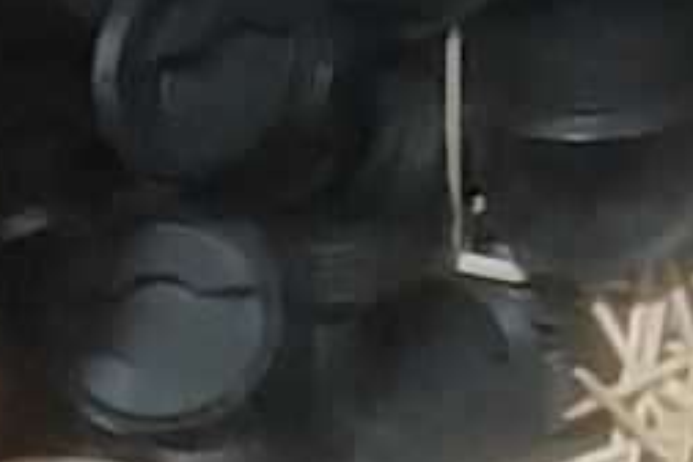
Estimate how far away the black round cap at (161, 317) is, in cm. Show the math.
Opposite edges: (171, 216), (171, 445)
Physical span: about 7.2 cm
Span in the image = 445 - 216 = 229 px
Focal length: about 1600 px
Depth = focal length * physical span / span in the image = 1600 * 7.2 / 229 = 50.3 cm
